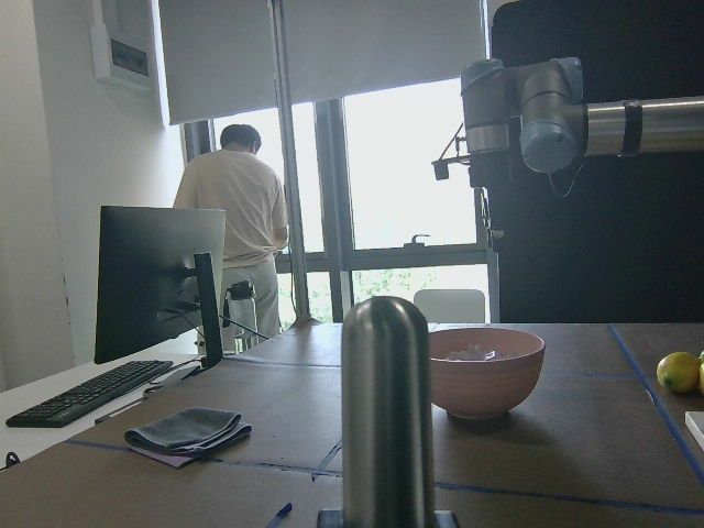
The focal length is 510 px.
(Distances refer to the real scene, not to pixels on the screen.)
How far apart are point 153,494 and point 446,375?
14.65 inches

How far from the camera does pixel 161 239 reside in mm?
1138

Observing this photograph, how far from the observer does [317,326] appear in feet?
4.643

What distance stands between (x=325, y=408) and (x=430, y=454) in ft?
2.350

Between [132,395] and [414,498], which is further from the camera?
[132,395]

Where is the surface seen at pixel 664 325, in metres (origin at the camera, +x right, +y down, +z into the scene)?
(0.694, 0.129, 1.135)

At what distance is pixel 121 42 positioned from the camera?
7.596 ft

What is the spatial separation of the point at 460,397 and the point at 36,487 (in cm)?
52.5

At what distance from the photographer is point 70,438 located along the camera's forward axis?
0.750 meters

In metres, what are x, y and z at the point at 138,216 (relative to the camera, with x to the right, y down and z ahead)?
(-0.446, -0.106, 1.064)

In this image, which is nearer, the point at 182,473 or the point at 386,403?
the point at 386,403

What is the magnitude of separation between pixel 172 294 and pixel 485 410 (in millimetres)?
800

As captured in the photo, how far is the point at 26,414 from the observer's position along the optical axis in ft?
3.508

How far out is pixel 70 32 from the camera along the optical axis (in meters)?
2.098

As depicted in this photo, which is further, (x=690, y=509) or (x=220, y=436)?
(x=220, y=436)

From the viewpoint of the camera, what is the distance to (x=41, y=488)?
60.1 cm

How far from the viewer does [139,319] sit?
3.556 ft

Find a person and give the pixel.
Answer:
(237, 220)
